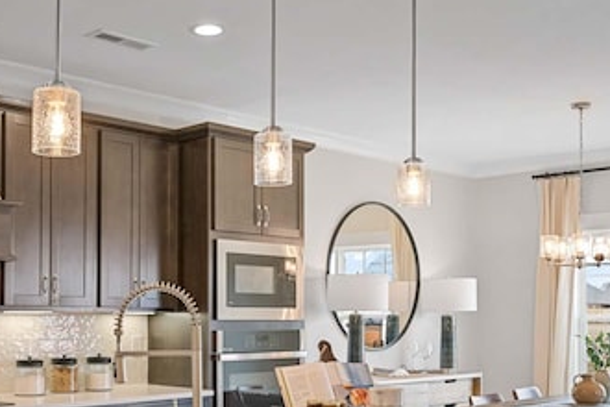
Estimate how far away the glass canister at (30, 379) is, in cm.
484.0
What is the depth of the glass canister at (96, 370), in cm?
513.7
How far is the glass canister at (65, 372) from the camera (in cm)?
504.3
